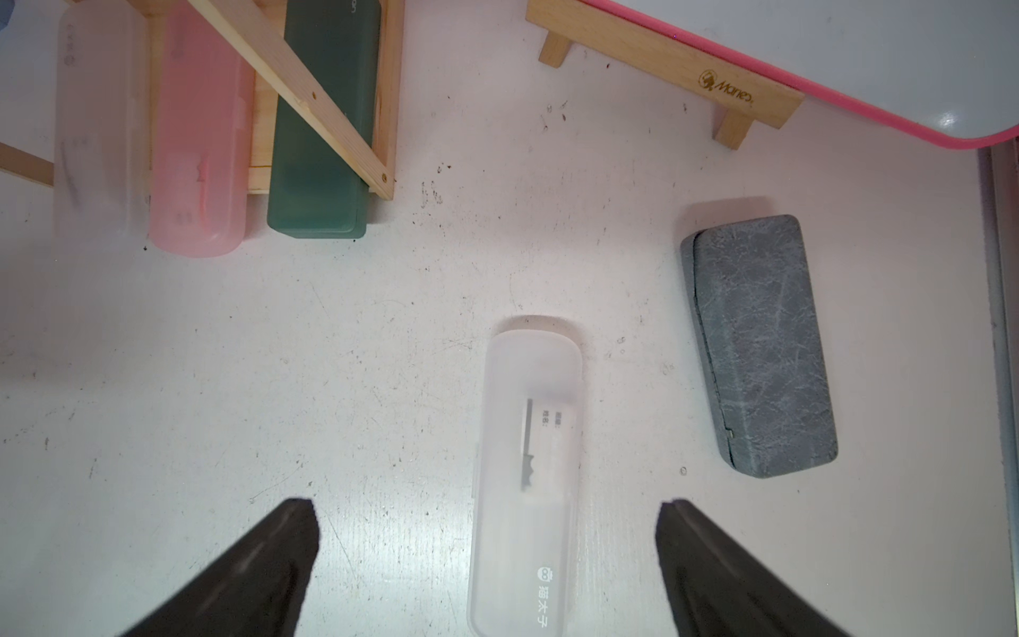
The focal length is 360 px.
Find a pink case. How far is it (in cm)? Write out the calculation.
Position in the image: (207, 85)
Opposite edges: (157, 126), (250, 133)
Span in the image = √((250 - 157)² + (133 - 126)²) = 93 px
True span ≈ 8.0 cm
Distance from the camera = focal length × true span / span in the image = 360 × 8.0 / 93 = 31.0 cm
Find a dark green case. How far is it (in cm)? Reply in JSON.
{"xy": [316, 189], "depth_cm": 27.1}
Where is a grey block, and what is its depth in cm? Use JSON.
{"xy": [744, 261], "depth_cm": 24.3}
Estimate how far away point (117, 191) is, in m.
0.308
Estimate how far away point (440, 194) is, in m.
0.311
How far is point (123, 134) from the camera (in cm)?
31.0
